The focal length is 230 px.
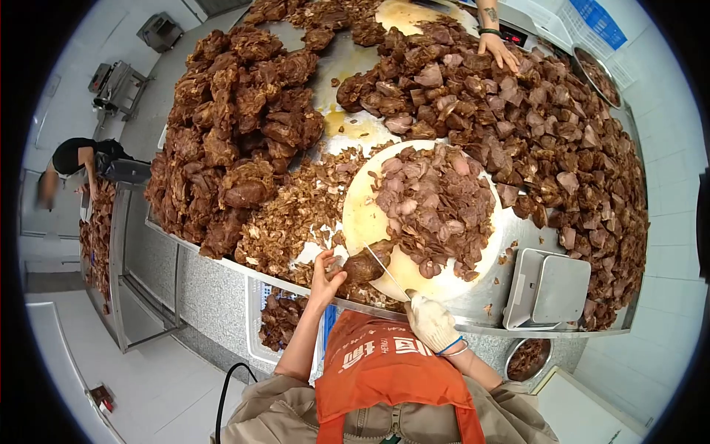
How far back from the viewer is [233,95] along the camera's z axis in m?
0.40

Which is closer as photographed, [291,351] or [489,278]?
[291,351]

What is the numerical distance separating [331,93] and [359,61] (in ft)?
0.58

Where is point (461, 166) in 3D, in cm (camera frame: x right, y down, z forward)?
(23.4, -14.6, 52.2)

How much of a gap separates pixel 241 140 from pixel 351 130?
1.067 feet

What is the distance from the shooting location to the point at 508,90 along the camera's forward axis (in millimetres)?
433

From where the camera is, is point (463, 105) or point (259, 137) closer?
point (463, 105)

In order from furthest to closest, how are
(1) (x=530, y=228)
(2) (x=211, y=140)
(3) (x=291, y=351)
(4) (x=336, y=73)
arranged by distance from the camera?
(4) (x=336, y=73) > (1) (x=530, y=228) > (2) (x=211, y=140) > (3) (x=291, y=351)

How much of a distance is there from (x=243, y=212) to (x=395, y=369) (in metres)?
0.55

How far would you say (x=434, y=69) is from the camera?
0.49 meters

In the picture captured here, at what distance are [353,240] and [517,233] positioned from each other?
483 mm

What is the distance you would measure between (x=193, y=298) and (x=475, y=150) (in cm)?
226.2

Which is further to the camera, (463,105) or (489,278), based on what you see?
(489,278)

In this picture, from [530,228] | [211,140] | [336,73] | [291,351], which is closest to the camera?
[291,351]

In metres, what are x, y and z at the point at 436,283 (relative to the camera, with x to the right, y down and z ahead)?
(0.180, 0.150, 0.558)

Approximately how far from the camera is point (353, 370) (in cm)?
27.9

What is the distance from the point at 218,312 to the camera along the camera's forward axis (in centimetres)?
151.1

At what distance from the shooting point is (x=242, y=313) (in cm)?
149.2

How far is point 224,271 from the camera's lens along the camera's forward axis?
1494 millimetres

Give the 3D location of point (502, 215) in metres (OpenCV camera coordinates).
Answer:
(0.382, -0.026, 0.566)

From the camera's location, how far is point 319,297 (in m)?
0.45

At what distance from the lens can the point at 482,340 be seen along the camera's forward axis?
1.33 meters

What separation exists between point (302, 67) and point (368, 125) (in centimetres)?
29.2
